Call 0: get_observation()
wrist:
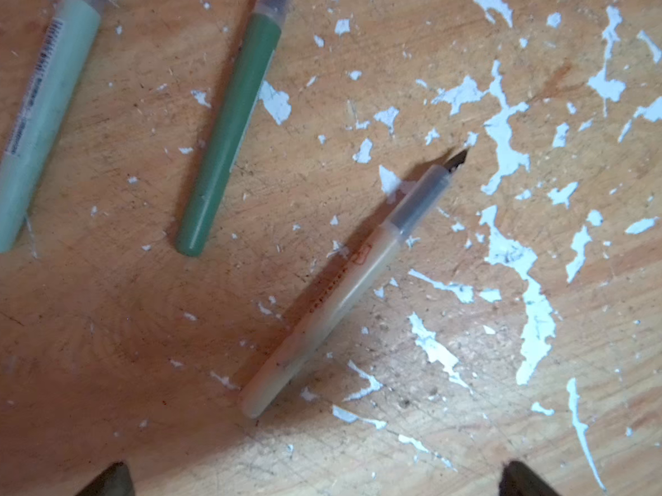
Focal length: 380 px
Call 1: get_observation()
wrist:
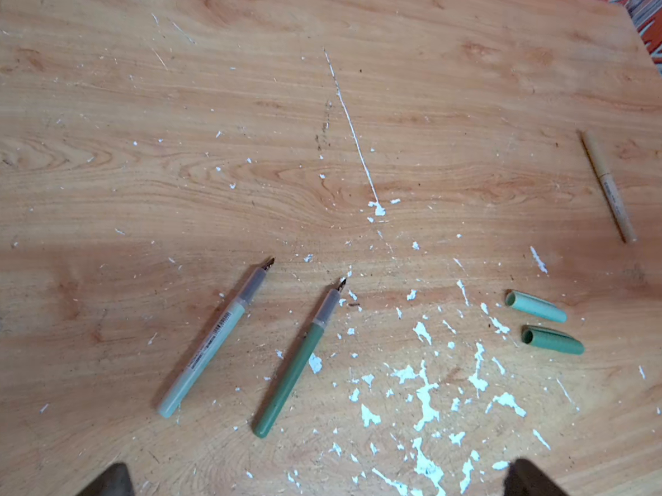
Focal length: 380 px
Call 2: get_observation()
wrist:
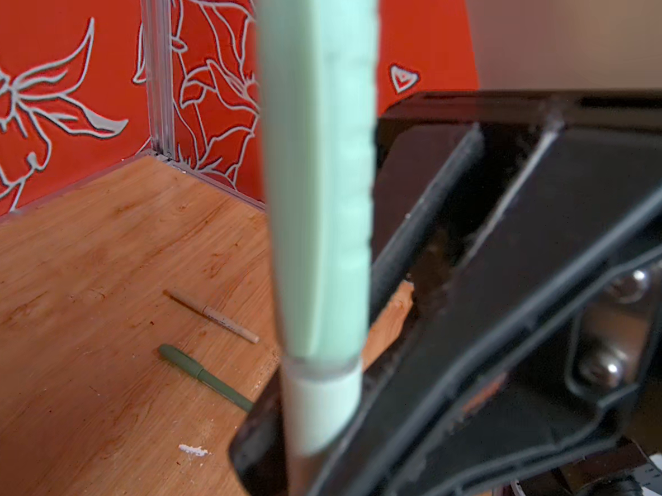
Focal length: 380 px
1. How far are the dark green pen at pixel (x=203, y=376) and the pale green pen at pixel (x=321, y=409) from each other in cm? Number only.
40.4
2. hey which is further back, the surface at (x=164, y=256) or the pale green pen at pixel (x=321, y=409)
surface at (x=164, y=256)
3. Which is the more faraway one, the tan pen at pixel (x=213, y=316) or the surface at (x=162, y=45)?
surface at (x=162, y=45)
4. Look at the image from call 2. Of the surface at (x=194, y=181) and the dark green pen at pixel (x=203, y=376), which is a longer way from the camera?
surface at (x=194, y=181)
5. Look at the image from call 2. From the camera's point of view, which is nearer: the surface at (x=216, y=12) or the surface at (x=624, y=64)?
surface at (x=624, y=64)
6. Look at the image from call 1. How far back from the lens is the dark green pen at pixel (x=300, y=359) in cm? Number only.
26.1
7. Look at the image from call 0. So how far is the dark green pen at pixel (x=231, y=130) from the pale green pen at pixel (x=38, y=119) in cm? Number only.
6.0
